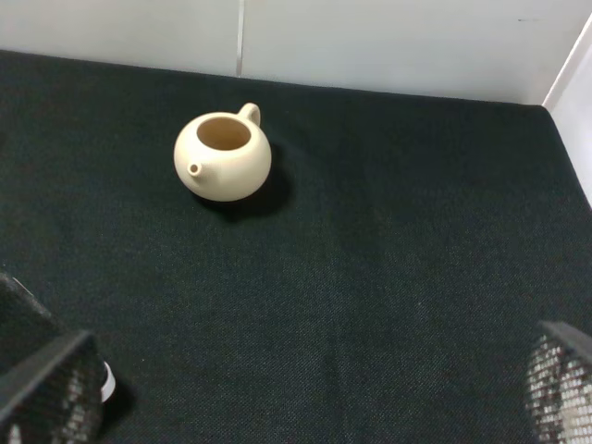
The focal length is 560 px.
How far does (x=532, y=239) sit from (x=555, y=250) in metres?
0.021

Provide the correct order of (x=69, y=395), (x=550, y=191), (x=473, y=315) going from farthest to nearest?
(x=550, y=191)
(x=473, y=315)
(x=69, y=395)

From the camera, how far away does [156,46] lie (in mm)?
624

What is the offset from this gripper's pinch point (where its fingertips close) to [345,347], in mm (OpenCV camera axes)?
(34, 61, 300)

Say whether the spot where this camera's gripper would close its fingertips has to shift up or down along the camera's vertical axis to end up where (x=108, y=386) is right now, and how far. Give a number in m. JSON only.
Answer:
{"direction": "down", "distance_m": 0.076}

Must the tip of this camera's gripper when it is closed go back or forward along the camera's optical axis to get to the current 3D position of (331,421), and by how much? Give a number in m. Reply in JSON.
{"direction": "forward", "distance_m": 0.261}

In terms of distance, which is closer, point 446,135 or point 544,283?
point 544,283

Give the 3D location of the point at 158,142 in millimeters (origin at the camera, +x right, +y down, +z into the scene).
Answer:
(-135, -83, 558)

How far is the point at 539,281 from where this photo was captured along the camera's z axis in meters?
0.477

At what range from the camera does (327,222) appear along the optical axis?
1.654 feet

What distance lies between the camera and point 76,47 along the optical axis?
0.630 meters

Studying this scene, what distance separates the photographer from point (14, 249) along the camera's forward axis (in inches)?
18.02

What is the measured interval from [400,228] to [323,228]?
0.071m

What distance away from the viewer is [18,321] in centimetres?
38.5

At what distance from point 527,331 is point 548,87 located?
33.0 centimetres

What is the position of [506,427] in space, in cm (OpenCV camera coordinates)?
(14.6, 13.9, 38.7)

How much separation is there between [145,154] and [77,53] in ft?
0.600

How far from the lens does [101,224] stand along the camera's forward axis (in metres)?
0.482

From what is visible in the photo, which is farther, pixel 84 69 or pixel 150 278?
pixel 84 69

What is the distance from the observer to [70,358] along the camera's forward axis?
105mm

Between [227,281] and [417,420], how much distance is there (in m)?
0.177

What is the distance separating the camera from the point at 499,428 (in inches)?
15.21

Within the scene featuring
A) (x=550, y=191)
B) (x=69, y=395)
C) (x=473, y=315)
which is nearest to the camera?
(x=69, y=395)

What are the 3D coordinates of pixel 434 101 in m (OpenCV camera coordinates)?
(0.161, -0.143, 0.643)

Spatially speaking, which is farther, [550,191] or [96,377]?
[550,191]

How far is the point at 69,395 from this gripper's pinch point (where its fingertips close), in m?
0.049

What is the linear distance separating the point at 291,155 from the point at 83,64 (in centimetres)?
27.5
